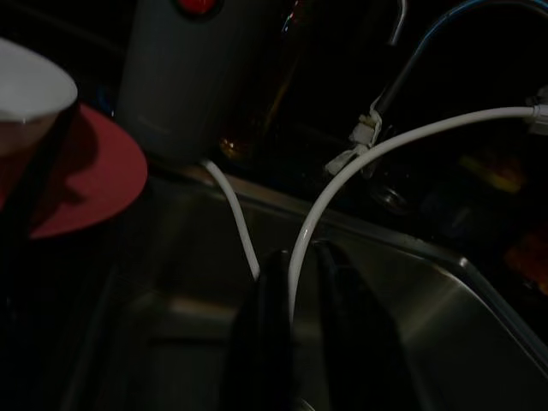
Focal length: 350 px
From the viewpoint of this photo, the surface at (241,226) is 15.8 in away.
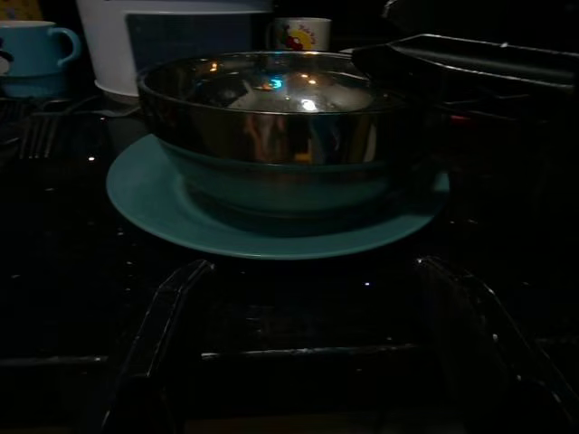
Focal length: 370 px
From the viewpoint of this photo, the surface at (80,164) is 11.0 in away.
